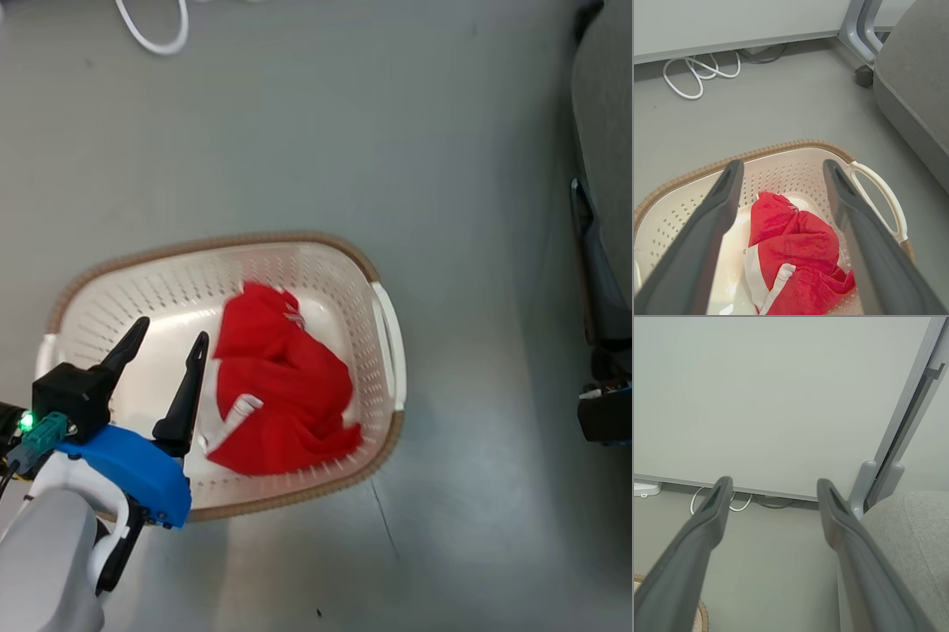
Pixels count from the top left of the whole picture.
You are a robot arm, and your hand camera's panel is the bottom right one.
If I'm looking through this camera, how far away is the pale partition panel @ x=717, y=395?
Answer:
Roughly 506 mm.
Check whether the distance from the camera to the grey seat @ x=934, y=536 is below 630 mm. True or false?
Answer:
True.
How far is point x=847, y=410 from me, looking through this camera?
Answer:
Roughly 523 mm.
